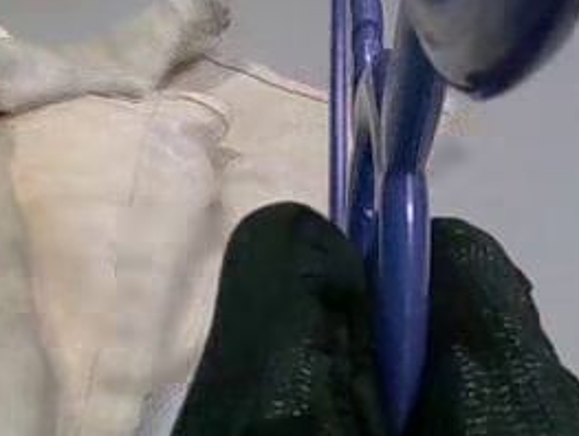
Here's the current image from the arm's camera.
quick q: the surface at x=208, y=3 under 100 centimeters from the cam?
yep

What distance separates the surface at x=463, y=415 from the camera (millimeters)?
approx. 64 millimeters

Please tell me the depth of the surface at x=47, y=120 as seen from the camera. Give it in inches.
approx. 13.8 inches

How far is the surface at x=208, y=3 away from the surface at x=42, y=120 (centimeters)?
approx. 15.4 centimeters

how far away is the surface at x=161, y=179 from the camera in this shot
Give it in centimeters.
approx. 34.2 centimeters

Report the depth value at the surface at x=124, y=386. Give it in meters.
approx. 0.271 meters

